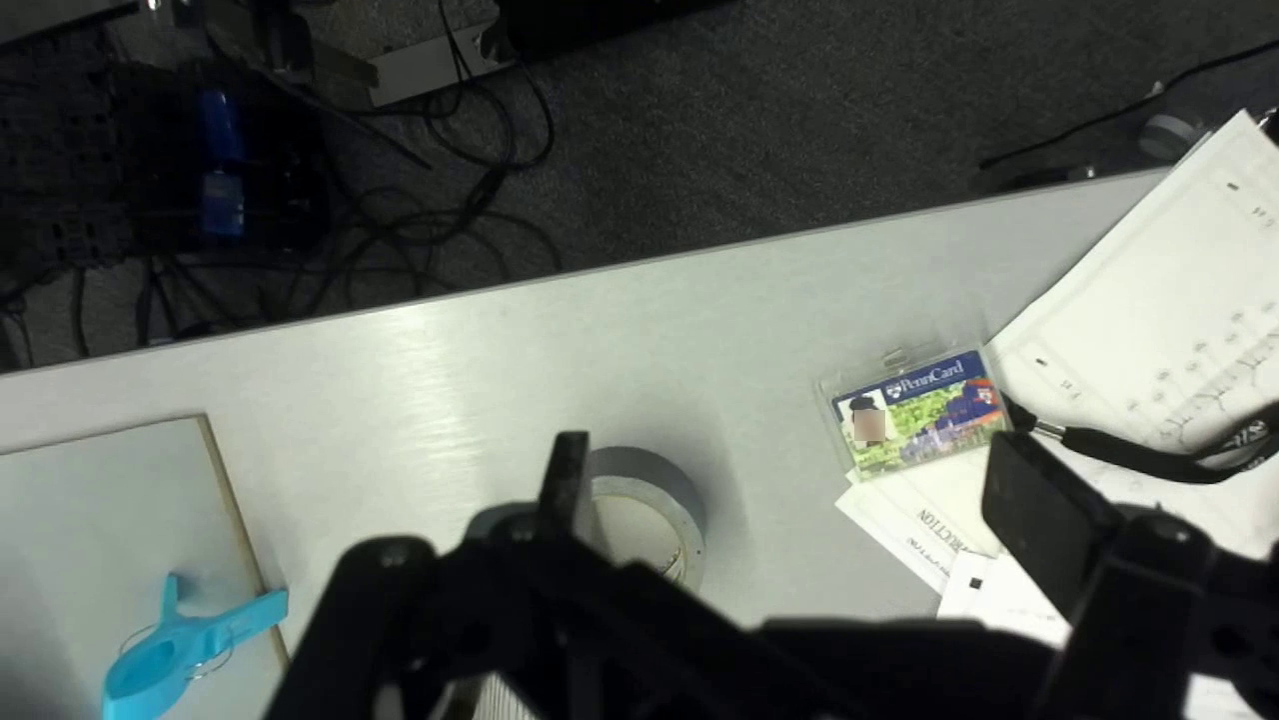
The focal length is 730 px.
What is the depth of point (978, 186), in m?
1.080
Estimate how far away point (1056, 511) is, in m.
0.130
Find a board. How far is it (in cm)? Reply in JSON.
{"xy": [100, 520], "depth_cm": 48.5}
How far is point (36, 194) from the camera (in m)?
0.791
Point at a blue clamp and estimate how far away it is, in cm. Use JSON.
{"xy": [161, 651], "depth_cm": 41.3}
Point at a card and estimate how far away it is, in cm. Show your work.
Position in the image: (919, 410)
Edges: (843, 440), (995, 390)
Size in the image = √((995 − 843)² + (440 − 390)²) = 160 px
Actual size ≈ 8.6 cm
Depth = focal length × actual size / size in the image = 730 × 8.6 / 160 = 39.2 cm
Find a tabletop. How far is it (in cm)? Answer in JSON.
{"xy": [760, 309], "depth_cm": 42.2}
